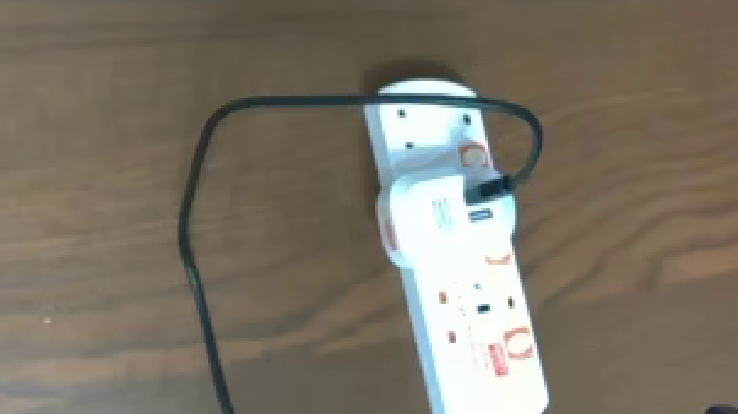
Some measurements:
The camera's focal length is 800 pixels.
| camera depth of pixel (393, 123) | 18.2in |
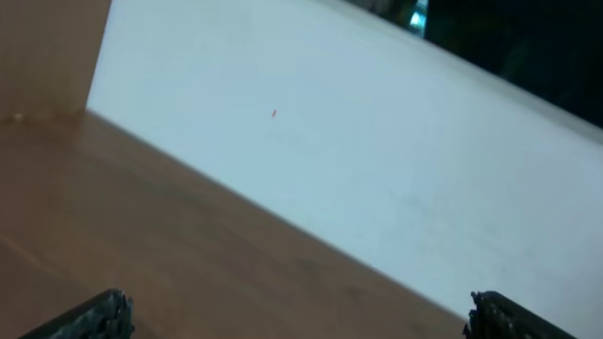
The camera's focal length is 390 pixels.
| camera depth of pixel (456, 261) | 26.3in |
